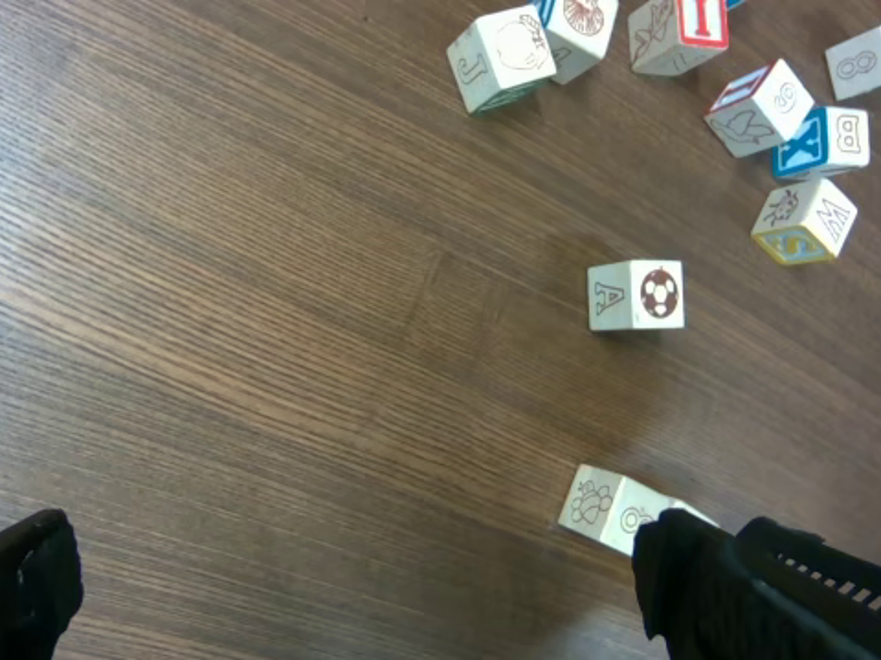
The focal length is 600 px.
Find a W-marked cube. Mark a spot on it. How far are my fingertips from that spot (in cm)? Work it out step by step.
Where the fingertips would meet: pixel (360, 542), depth ≈ 9.5 cm
W-marked cube: pixel (808, 213), depth ≈ 29.5 cm
Ahead = object depth - fingertip depth = 29.5 - 9.5 = 20.0 cm
Right of the fingertips ≈ 22.2 cm
Down from the fingertips ≈ -9.3 cm
Straight-line distance = sqrt(ahead^2 + right^2 + down^2) = sqrt(20.0^2 + 22.2^2 + (-9.3)^2) = 31.3 cm
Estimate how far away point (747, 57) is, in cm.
32.5
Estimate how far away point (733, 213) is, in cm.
31.8
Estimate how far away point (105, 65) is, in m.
0.22
